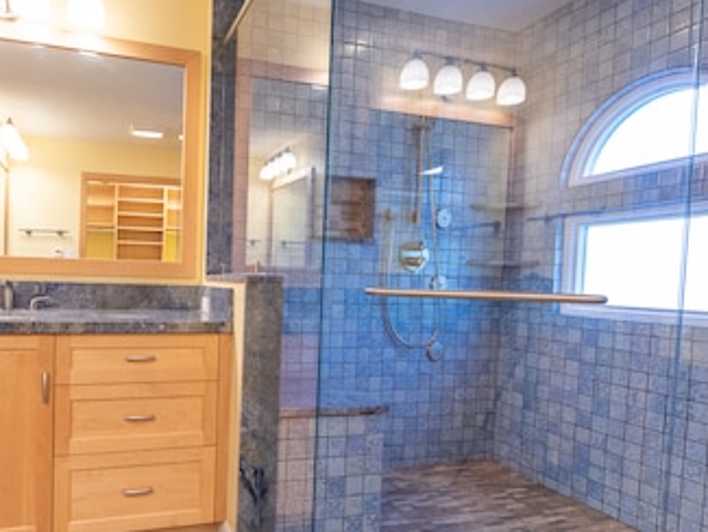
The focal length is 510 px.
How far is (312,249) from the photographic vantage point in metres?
2.25

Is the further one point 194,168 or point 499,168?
point 499,168

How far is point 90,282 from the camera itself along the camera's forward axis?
204 cm

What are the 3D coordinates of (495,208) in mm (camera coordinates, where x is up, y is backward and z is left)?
(268, -2753, -634)

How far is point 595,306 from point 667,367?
35 cm

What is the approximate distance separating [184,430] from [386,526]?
0.94 meters

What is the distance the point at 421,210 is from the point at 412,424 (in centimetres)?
109

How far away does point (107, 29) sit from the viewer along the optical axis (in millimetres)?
2115

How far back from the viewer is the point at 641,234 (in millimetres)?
2454

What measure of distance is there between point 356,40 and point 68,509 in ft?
7.70

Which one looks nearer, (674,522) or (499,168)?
(674,522)

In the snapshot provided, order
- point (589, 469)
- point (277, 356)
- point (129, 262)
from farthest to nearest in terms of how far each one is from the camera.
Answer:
point (589, 469) > point (129, 262) > point (277, 356)

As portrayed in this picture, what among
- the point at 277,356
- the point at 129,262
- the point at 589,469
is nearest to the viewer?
the point at 277,356

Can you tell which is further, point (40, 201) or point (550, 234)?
point (550, 234)

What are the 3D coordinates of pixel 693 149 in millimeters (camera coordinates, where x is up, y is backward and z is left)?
(411, -2256, -1185)

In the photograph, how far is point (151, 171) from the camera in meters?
2.19

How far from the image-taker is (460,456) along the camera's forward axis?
283 cm

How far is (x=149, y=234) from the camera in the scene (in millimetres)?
2190

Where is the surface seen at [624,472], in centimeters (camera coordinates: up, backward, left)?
(-89, -243, -109)

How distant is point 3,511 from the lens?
144 centimetres

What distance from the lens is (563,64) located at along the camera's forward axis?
2.66m

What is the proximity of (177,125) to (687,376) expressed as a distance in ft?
7.52

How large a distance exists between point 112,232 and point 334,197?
41.7 inches
